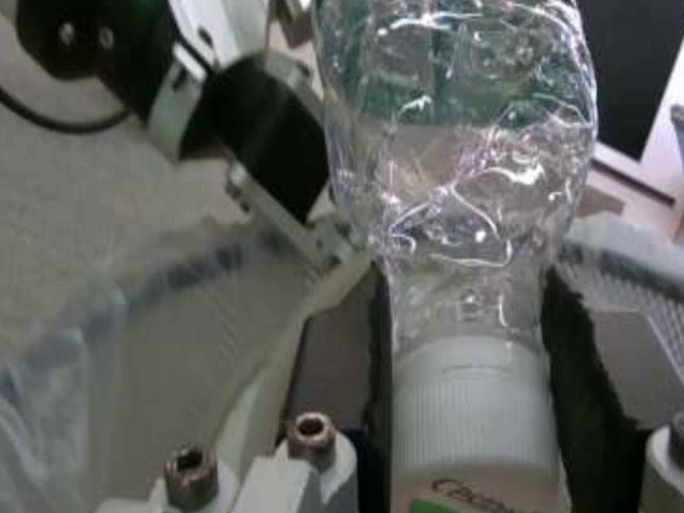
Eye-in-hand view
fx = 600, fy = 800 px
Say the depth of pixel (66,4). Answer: around 8.8 in
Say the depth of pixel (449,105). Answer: around 4.9 in
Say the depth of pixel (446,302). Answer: around 4.6 in
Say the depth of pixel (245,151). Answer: around 8.7 in
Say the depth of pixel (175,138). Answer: around 9.3 in
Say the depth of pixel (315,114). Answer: around 8.7 in
